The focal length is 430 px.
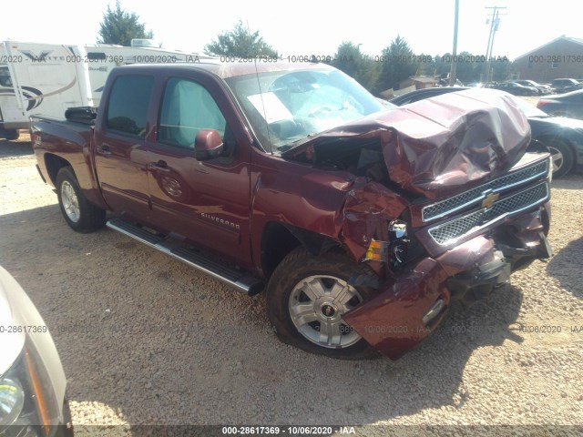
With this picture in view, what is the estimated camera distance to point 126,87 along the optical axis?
418 centimetres

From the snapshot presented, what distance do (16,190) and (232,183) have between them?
646 cm

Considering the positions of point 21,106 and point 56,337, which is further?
point 21,106

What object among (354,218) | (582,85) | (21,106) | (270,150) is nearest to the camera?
(354,218)

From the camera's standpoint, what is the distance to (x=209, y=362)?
301 cm

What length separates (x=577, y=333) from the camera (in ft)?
10.3

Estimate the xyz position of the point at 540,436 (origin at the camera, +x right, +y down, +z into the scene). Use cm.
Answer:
(133, 117, 232)

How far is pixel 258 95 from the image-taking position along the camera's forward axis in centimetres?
332

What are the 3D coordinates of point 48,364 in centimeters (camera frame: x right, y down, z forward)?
(-99, 59, 176)

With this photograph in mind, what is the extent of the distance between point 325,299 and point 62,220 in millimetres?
4673

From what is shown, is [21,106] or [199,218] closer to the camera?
[199,218]

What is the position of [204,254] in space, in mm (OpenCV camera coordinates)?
(-745, 308, 3721)

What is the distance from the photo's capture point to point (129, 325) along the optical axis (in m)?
3.47

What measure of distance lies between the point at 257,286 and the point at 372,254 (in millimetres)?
1033

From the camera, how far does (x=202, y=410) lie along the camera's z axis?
2.61 m

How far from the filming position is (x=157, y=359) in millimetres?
3062

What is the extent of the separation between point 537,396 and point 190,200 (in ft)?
8.94

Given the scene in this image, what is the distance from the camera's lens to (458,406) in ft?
8.35

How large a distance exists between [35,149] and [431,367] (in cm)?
540

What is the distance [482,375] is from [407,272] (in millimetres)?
922

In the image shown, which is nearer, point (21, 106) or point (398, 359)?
point (398, 359)

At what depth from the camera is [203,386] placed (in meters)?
2.80

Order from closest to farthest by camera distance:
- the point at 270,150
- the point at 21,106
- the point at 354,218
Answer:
the point at 354,218 → the point at 270,150 → the point at 21,106
